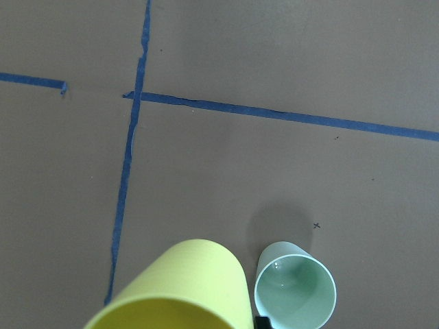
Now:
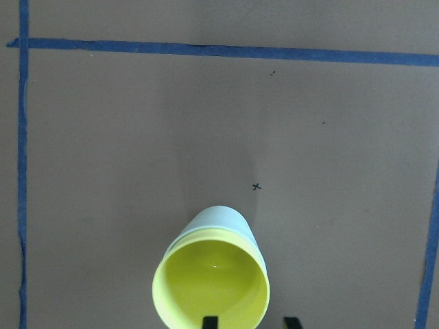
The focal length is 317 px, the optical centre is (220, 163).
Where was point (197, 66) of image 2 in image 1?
[277, 127]
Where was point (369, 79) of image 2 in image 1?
[410, 149]
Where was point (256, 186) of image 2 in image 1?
[316, 225]
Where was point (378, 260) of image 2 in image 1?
[409, 292]
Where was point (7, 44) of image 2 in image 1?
[123, 95]
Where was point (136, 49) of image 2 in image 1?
[230, 110]
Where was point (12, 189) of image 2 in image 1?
[111, 212]
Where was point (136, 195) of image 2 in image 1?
[216, 225]
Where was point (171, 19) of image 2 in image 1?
[259, 89]
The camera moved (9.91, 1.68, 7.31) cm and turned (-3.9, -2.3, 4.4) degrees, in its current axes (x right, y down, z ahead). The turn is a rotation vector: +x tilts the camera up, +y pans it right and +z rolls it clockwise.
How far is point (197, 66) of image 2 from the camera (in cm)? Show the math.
Same point in image 1: (277, 127)
Lens distortion: small
Corrected for the turn = (277, 127) rotated by (3.9, 2.3, -4.4) degrees = (287, 100)
Disparity in x = 287 − 197 = 90 px
Pixels from centre = 287 − 220 = 67 px
Depth = (focal length × move right − pixels from centre × move ahead) / disparity = (317 × 9.91 − 67 × 7.31) / 90 = (3141.47 − 489.77) / 90 = 2651.7 / 90 = 29.5 cm
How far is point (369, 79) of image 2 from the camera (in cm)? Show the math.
Same point in image 1: (410, 149)
Lens distortion: small
Corrected for the turn = (410, 149) rotated by (3.9, 2.3, -4.4) degrees = (427, 111)
Disparity in x = 427 − 369 = 58 px
Pixels from centre = 427 − 220 = 207 px
Depth = (focal length × move right − pixels from centre × move ahead) / disparity = (317 × 9.91 − 207 × 7.31) / 58 = (3141.47 − 1513.17) / 58 = 1628.3 / 58 = 28.1 cm
